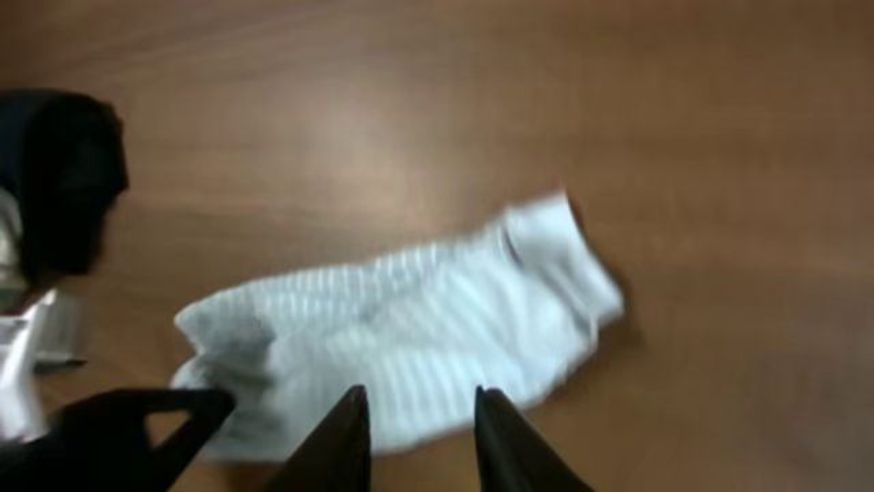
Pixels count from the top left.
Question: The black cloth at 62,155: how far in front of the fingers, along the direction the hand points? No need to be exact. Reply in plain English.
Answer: Looking down the gripper's axis, the fingertips are behind the black cloth at 62,155 by 30 cm.

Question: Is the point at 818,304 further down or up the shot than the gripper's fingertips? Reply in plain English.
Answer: The point at 818,304 is further up in the shot.

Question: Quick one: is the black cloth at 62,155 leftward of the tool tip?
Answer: yes

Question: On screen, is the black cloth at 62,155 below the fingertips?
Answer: No.

